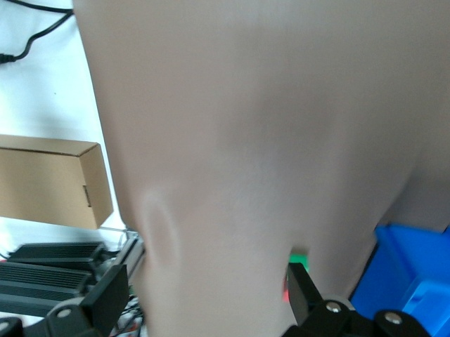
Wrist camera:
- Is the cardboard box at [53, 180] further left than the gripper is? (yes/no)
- yes
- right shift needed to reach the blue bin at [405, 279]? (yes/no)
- yes
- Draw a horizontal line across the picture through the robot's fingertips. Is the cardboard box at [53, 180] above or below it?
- above
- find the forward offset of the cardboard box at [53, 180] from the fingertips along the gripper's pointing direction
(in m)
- 0.318 meters
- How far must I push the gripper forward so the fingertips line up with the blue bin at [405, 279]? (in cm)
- 22.8 centimeters
